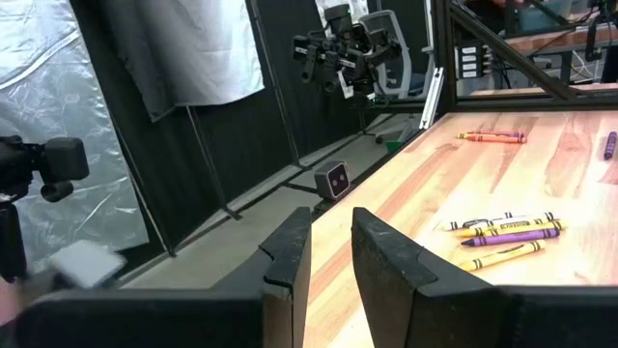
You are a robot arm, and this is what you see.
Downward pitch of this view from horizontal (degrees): 23°
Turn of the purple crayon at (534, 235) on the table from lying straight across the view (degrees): 3°
